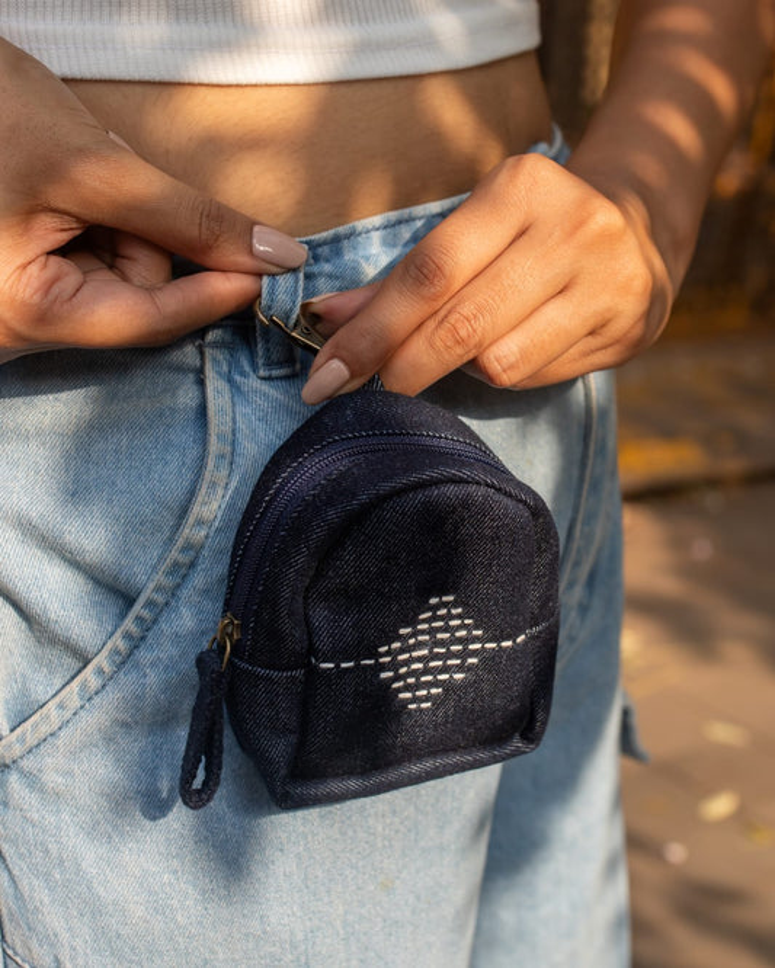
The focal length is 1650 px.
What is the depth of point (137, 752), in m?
0.483
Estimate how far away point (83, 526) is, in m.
0.476
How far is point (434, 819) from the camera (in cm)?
52.1
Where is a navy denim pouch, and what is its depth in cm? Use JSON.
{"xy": [378, 611], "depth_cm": 47.3}
